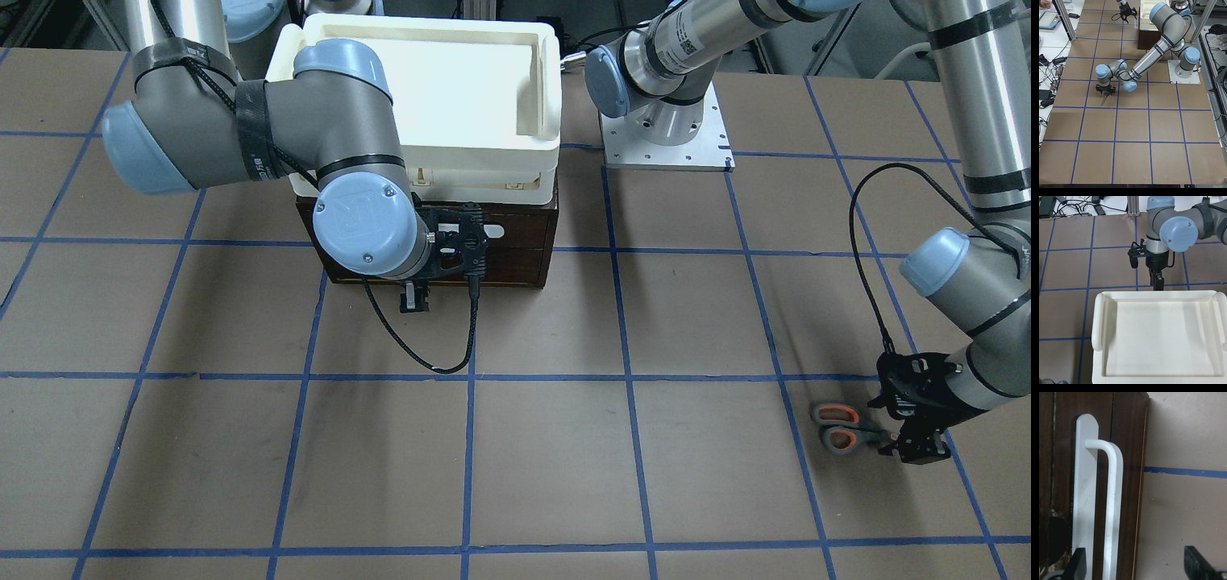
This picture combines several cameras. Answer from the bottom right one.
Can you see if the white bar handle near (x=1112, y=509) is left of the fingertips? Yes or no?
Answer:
yes
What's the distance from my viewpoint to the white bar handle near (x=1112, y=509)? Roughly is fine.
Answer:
I'd say 6 inches.
